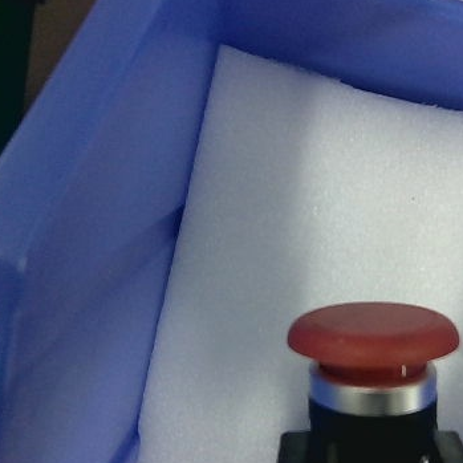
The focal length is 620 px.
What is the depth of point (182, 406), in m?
0.217
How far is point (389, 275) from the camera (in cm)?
20.7
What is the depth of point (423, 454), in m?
0.141
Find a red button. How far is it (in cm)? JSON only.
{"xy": [364, 342], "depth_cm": 14.0}
